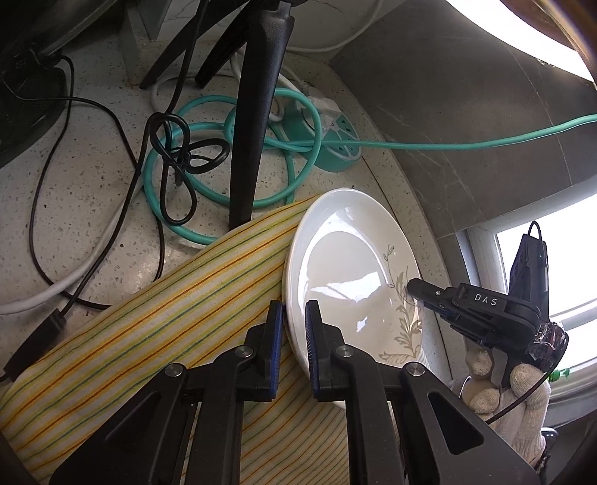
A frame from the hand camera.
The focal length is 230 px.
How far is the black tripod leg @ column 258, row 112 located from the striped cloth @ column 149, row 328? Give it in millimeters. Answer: 122
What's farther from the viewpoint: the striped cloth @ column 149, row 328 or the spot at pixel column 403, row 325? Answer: spot at pixel column 403, row 325
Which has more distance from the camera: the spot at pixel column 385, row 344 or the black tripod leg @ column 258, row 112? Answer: spot at pixel column 385, row 344
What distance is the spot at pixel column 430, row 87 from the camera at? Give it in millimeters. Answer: 224
